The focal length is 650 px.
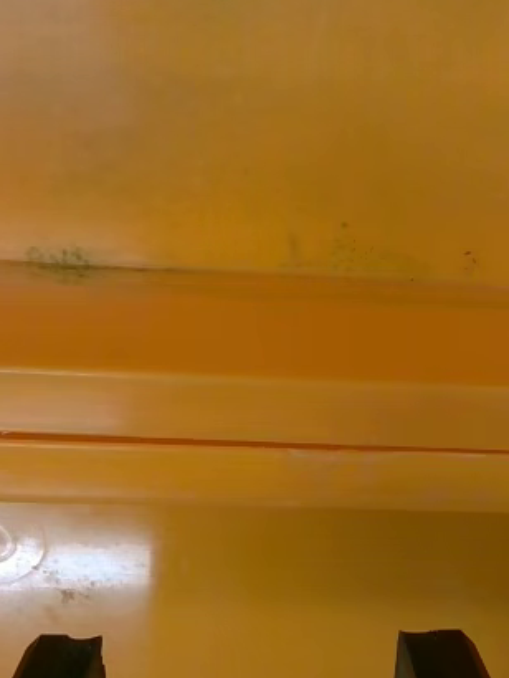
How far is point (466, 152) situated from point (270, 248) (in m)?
0.061

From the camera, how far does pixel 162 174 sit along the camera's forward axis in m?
0.180

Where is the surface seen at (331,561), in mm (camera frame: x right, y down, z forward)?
(27, 78, 227)

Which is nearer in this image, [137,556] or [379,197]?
[379,197]

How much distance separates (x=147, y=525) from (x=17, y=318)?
0.096 meters

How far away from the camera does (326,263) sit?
190 millimetres

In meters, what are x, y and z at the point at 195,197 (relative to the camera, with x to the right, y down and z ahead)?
(-0.016, -0.039, 0.182)

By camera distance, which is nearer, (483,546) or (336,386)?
(336,386)

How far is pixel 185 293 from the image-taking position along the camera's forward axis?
178mm

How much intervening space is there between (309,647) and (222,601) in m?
0.040

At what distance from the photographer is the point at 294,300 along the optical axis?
17.8 centimetres

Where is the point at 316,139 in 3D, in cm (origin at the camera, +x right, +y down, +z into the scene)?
(1.7, -5.4, 17.8)

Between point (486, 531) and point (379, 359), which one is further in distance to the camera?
point (486, 531)

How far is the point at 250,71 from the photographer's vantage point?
0.563 ft

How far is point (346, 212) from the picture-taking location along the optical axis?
0.185 metres

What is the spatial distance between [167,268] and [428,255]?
0.076 m

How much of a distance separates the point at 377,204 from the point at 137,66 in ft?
0.245

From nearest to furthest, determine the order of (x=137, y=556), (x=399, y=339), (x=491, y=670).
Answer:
(x=399, y=339)
(x=137, y=556)
(x=491, y=670)

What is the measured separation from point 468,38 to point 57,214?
0.395 feet

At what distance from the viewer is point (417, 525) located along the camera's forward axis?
22.3cm

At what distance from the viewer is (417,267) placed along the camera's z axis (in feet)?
0.628

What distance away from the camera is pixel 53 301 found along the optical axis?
0.166 metres

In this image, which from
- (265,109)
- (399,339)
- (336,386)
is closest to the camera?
(336,386)
